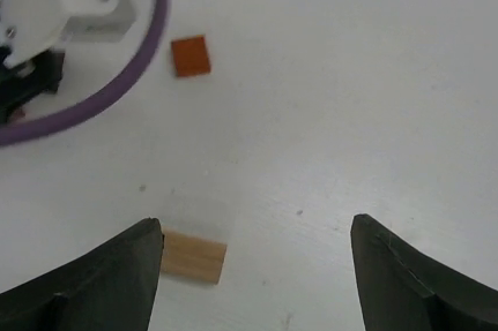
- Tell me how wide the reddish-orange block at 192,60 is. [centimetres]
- 2.9 centimetres.
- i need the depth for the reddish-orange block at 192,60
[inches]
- 15.1 inches.
